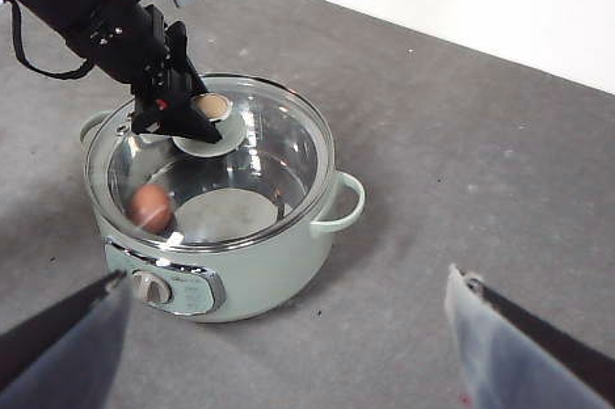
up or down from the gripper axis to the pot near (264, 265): down
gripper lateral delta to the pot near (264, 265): left 3.1 cm
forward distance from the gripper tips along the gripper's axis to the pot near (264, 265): 34.0 cm
